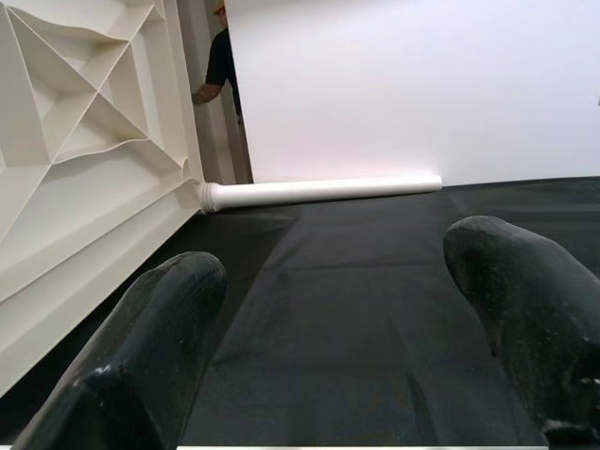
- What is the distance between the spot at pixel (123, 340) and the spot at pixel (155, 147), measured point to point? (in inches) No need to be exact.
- The distance is about 16 in.
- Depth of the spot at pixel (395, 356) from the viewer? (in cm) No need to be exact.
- Depth: 25 cm.
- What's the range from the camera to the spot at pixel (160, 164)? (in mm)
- Its depth is about 457 mm.
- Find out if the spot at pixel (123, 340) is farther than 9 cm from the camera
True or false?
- False
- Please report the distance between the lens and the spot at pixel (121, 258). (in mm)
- Depth: 360 mm.
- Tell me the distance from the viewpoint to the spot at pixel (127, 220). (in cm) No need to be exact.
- Somewhere near 38 cm.
